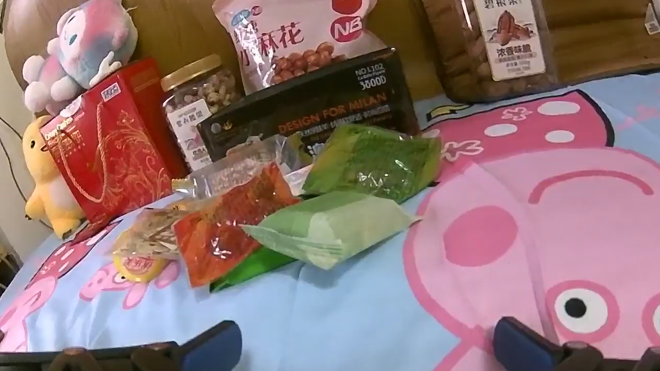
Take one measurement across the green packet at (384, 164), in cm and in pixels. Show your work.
Real size ≈ 8.9 cm
Endpoints: (317, 158), (438, 169)
Size in pixels = sqrt((438 - 317)^2 + (169 - 158)^2) = 121 px
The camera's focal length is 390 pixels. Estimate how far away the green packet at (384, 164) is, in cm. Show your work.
Distance = focal length * real size / size in pixels = 390 * 8.9 / 121 = 28.7 cm
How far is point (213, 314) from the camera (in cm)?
21.4
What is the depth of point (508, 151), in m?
0.261
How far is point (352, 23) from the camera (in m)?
0.415
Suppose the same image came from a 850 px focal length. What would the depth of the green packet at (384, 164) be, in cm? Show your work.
Distance = focal length * real size / size in pixels = 850 * 8.9 / 121 = 62.5 cm
